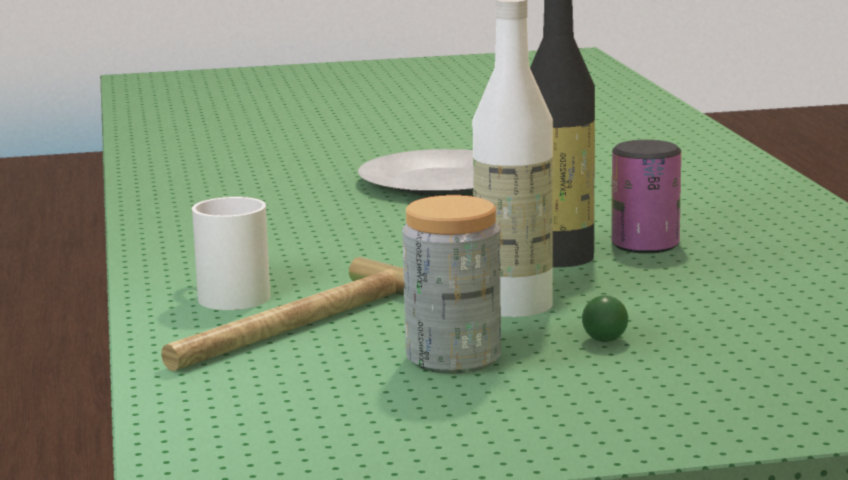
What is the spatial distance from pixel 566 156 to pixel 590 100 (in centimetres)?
6.3

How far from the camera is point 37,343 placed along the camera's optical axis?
170.89 inches

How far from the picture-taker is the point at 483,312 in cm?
152.1

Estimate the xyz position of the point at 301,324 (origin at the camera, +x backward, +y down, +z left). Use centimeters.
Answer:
(-165.1, 8.0, 11.6)

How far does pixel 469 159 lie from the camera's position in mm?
2241

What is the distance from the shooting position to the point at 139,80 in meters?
2.856

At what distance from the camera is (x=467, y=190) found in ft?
6.940

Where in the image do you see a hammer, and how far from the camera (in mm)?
[290, 315], 1637 mm

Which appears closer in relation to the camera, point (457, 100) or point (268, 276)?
point (268, 276)

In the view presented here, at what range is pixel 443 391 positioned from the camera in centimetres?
149.3

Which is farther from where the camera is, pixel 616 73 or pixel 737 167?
pixel 616 73

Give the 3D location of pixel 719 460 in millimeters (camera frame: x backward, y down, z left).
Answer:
(-1342, 170, -228)

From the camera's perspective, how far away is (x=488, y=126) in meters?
1.633

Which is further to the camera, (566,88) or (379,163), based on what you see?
(379,163)

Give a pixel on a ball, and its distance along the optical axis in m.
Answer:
[605,318], 1.579 m

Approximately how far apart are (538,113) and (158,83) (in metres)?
1.316

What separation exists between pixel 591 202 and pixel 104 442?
213.9 centimetres

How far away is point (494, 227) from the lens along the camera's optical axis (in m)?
1.522

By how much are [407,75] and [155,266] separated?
106.0cm
